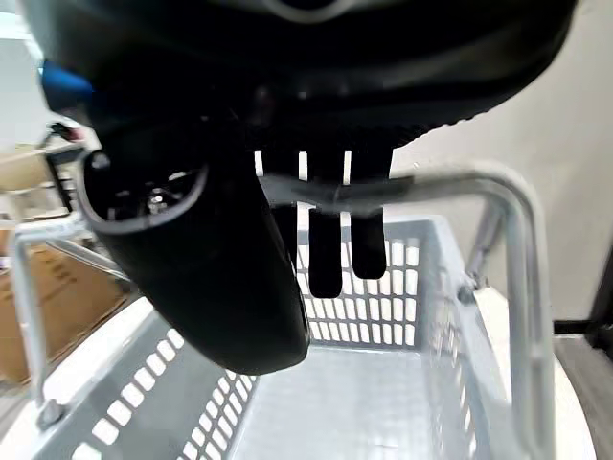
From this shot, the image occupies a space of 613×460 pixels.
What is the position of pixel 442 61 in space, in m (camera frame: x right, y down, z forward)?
(0.024, -0.032, 0.052)

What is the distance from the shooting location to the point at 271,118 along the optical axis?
0.199 ft

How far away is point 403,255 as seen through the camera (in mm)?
340

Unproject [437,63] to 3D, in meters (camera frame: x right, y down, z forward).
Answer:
(0.024, -0.031, 0.052)

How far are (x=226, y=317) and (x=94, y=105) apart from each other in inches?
1.94

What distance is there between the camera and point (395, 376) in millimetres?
363

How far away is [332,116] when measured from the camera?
6.2 cm

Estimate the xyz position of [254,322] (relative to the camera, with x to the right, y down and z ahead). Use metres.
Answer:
(-0.013, 0.021, 0.072)

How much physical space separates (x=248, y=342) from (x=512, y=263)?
0.398ft

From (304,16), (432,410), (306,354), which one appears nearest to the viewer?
(304,16)

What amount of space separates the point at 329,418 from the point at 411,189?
335 mm

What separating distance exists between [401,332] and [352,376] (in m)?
0.09

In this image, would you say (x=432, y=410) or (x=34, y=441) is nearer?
(x=34, y=441)

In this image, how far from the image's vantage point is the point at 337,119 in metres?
0.06

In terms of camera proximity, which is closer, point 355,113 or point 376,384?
point 355,113

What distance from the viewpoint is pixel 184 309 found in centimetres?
6.4

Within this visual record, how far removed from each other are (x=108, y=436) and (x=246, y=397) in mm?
176

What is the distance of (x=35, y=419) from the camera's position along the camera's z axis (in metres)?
0.20

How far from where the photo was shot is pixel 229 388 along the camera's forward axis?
1.185 ft

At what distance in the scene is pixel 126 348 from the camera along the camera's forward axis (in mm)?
254

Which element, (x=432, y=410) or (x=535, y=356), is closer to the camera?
(x=535, y=356)

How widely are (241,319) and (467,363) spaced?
0.17 metres

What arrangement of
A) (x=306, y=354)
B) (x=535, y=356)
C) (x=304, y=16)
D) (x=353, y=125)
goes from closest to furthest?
(x=304, y=16)
(x=353, y=125)
(x=306, y=354)
(x=535, y=356)
